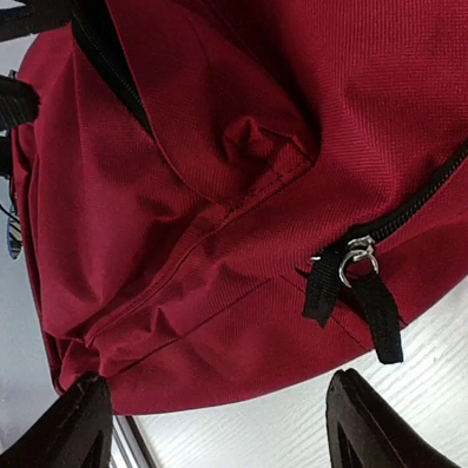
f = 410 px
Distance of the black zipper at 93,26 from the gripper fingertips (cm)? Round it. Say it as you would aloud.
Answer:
Fourteen centimetres
